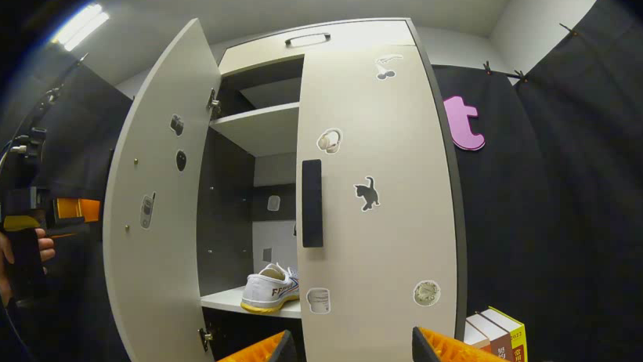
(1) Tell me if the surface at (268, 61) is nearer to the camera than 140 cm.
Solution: yes
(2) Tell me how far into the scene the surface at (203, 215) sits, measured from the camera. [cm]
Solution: 54 cm
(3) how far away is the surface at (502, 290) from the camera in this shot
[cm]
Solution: 60 cm
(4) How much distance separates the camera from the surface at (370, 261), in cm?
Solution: 37 cm
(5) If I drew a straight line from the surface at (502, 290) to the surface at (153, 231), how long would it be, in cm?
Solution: 100 cm
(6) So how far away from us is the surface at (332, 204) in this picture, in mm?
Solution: 407 mm
